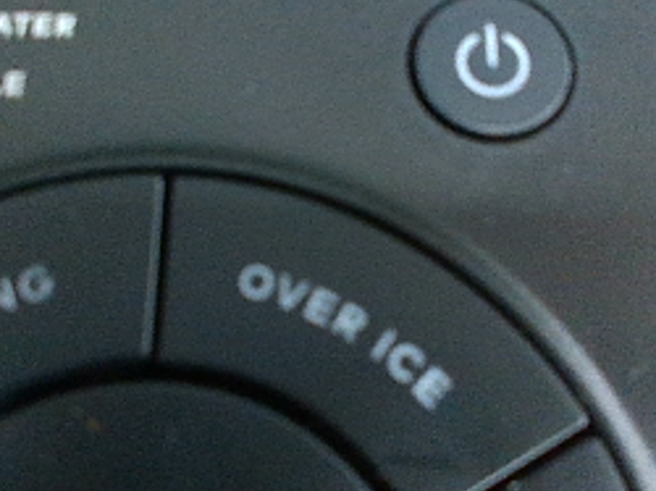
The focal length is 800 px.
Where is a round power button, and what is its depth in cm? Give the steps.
Position in the image: (492, 64)
Edge pixels: (415, 65), (570, 65)
Apparent span = 570 - 415 = 155 px
True span ≈ 1.2 cm
Distance from the camera = focal length * true span / apparent span = 800 * 1.2 / 155 = 6.2 cm
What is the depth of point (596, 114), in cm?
6.0
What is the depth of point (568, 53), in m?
0.061
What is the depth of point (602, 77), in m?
0.061
